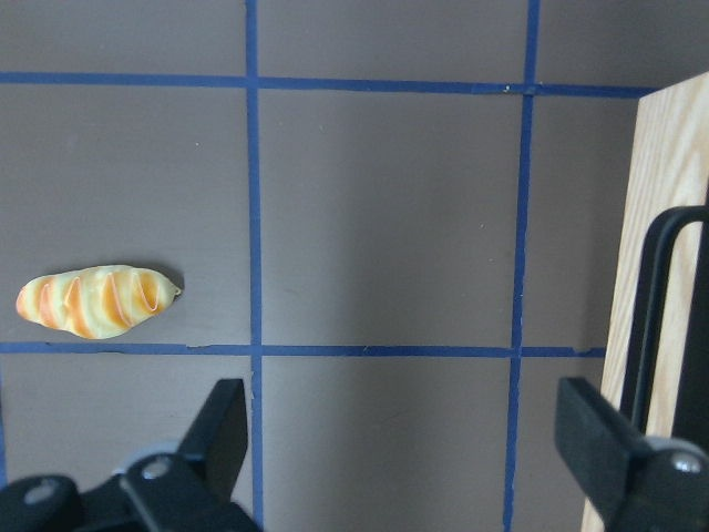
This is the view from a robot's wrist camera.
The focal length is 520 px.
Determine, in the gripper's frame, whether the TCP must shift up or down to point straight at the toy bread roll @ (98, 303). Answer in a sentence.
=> In the gripper's own frame, the vertical direction toward the toy bread roll @ (98, 303) is down.
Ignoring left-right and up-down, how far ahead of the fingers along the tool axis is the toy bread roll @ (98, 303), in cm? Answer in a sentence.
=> Moving straight along its axis, the tool tip reaches the level of the toy bread roll @ (98, 303) after 25.4 cm.
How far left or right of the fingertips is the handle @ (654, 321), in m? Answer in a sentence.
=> Laterally, the handle @ (654, 321) lies away from the gripper tips by 0.119 m to the right.
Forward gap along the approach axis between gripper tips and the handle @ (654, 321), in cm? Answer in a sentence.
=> The along-axis distance from the fingertips to the handle @ (654, 321) works out to 8.0 cm.
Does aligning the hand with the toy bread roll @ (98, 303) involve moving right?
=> No.
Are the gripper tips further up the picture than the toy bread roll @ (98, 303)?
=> No.
